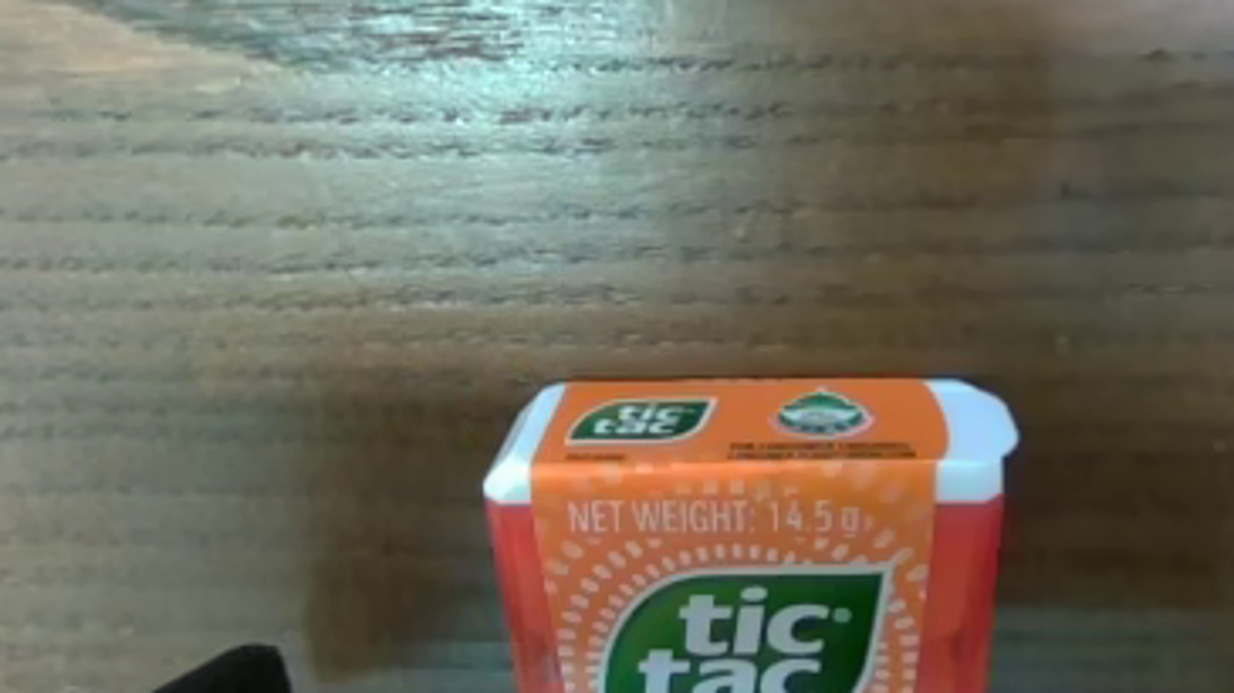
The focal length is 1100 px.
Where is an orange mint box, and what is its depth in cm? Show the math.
Location: (748, 522)
Opposite edges: (515, 652), (985, 652)
Size in pixels = 985 − 515 = 470 px
Actual size ≈ 3.7 cm
Distance = focal length × actual size / size in pixels = 1100 × 3.7 / 470 = 8.7 cm
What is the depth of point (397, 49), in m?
0.09
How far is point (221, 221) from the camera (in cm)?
9.0
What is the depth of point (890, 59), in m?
0.08
